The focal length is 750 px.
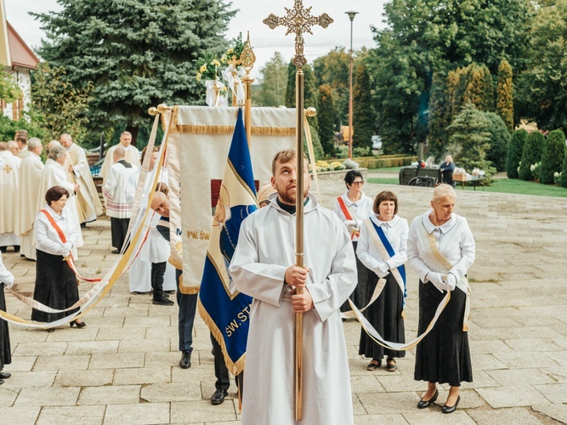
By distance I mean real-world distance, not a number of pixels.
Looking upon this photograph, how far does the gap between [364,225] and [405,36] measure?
4387cm

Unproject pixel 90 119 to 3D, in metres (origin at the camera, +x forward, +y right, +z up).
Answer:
(26.23, -6.72, 3.24)

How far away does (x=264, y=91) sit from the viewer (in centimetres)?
6547

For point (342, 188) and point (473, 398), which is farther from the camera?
point (342, 188)

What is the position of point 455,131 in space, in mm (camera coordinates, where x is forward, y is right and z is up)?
(32888, 7560, 3574)

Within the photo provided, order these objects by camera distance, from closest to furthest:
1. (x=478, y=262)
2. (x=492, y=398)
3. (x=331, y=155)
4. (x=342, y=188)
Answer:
(x=492, y=398), (x=478, y=262), (x=342, y=188), (x=331, y=155)

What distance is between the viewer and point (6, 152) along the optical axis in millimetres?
12902

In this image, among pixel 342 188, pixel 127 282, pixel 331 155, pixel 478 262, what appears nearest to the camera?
pixel 127 282

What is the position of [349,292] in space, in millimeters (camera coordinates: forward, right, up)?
(4307, 382, -462)

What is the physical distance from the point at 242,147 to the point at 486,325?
15.3 feet

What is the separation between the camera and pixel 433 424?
5.79 meters

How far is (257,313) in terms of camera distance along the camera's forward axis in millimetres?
4335

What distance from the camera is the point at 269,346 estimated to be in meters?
4.23

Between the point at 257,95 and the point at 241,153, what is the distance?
61427 millimetres

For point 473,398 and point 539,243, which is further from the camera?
point 539,243

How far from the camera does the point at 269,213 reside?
14.4 feet

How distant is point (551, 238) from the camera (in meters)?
15.6

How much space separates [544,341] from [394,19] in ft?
145

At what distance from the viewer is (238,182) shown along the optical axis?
17.5ft

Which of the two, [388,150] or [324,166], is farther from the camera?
[388,150]

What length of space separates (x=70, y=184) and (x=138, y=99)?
14282mm

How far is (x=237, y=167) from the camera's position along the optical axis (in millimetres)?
5365

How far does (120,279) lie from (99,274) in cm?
54
